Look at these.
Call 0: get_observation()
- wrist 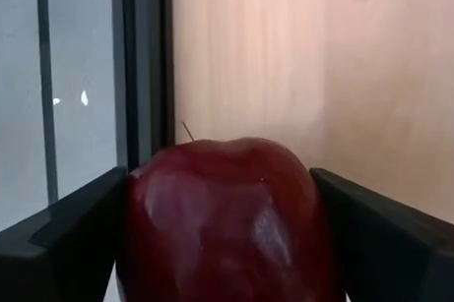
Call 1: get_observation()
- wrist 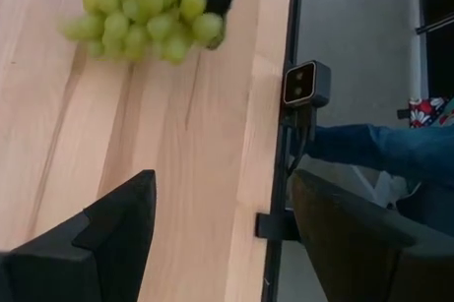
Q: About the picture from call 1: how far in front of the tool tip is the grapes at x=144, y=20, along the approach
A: 172 millimeters
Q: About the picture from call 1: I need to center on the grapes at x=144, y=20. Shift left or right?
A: left
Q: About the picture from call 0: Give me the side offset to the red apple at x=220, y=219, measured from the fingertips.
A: left: 4 millimeters
